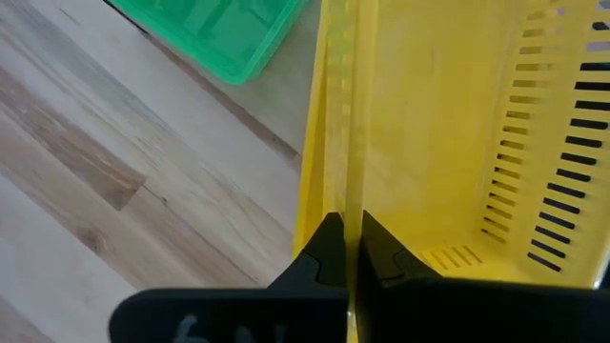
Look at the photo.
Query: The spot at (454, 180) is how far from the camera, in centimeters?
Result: ~21.3cm
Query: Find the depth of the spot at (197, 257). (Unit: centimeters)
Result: ~27.2cm
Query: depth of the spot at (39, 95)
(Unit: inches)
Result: ~10.4in
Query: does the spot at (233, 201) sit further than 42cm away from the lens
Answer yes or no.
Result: No
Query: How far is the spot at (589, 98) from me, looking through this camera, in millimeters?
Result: ~164mm
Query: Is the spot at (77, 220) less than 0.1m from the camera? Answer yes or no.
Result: No
